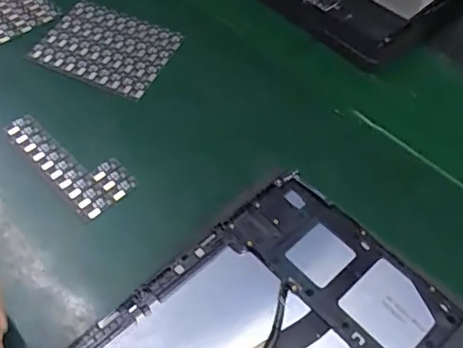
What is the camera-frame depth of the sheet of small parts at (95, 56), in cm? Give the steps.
Edge pixels: (27, 56), (182, 36)
Real size across the view ≈ 12.6 cm
Size in the image = √((182 − 27)² + (56 − 36)²) = 156 px
Focal length ≈ 550 px
Depth = focal length × real size / size in the image = 550 × 12.6 / 156 = 44.4 cm
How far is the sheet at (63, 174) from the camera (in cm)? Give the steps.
Edge pixels: (27, 115), (111, 205)
Real size across the view ≈ 8.3 cm
Size in the image = √((111 − 27)² + (205 − 115)²) = 123 px
Depth = focal length × real size / size in the image = 550 × 8.3 / 123 = 37.1 cm
